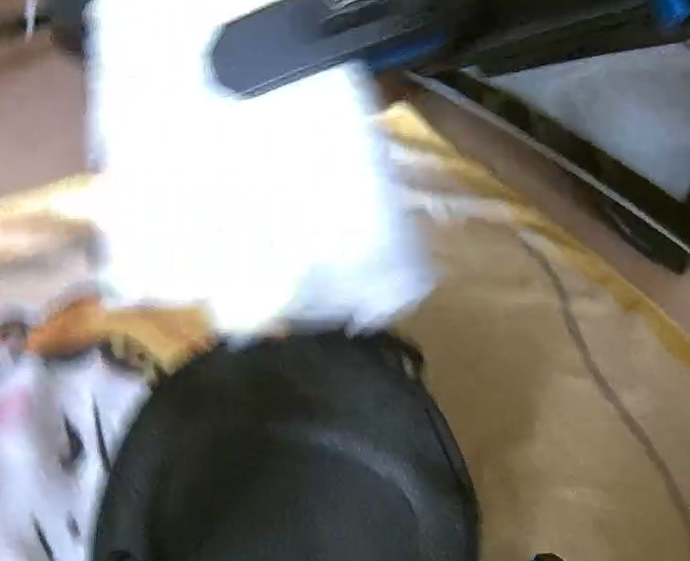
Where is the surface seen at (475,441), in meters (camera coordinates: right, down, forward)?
(0.048, 0.058, 0.243)

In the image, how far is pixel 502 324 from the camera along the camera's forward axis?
297 millimetres

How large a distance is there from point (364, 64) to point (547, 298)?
204mm

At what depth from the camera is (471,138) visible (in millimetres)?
426

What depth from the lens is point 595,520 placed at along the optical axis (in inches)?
8.85

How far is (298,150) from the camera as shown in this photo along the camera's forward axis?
0.142m

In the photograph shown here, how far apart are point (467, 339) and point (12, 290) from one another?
7.54 inches

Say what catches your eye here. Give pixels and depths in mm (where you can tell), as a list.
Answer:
- black oval case (292, 524)
- yellow printed towel (621, 451): 253 mm
- dark glass-sided box (631, 140)

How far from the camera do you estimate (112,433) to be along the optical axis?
0.713ft

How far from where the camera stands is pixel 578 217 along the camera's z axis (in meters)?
0.387

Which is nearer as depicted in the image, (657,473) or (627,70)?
(657,473)

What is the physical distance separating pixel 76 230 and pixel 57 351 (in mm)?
75

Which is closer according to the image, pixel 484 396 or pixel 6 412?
pixel 6 412

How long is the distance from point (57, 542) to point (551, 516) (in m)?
0.165

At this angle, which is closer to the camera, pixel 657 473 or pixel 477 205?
pixel 657 473

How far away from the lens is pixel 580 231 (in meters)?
0.375

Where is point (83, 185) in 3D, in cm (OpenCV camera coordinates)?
(-12.5, -4.9, 31.5)

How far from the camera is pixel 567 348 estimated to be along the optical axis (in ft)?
0.961
